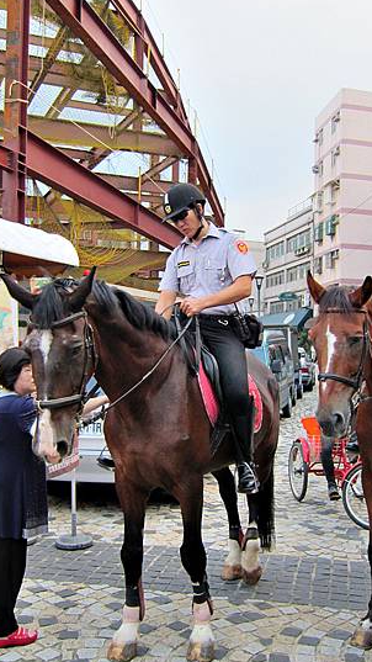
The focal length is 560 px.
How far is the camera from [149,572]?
522 centimetres

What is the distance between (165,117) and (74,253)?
841cm

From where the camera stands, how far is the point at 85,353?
3.15 meters

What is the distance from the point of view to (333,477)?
295 inches

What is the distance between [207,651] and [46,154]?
335 inches

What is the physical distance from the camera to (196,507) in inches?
147

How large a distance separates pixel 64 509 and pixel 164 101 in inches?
445

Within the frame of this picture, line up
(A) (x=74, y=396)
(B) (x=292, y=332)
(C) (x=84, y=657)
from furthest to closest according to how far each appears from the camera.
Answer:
(B) (x=292, y=332), (C) (x=84, y=657), (A) (x=74, y=396)

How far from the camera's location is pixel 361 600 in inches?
180

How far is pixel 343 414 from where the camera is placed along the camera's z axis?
3.11 m

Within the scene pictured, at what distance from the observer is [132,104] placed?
15.6 m

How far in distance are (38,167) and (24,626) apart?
752cm

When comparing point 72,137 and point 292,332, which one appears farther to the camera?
point 292,332

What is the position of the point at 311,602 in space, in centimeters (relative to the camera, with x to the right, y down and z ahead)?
(101, 220, 454)

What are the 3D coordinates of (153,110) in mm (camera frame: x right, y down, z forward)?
(-806, -5448, 14032)

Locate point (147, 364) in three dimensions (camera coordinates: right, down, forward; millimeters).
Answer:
(-256, 220, 3724)

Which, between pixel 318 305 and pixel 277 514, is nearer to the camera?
pixel 318 305

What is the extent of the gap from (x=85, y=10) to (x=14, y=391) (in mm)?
9421

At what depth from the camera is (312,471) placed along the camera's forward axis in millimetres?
7949

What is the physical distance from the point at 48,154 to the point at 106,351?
742 cm

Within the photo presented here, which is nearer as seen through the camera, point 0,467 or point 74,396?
point 74,396

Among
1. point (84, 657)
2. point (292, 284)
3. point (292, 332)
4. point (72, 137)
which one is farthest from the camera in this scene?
point (292, 284)

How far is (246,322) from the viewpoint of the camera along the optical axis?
449cm
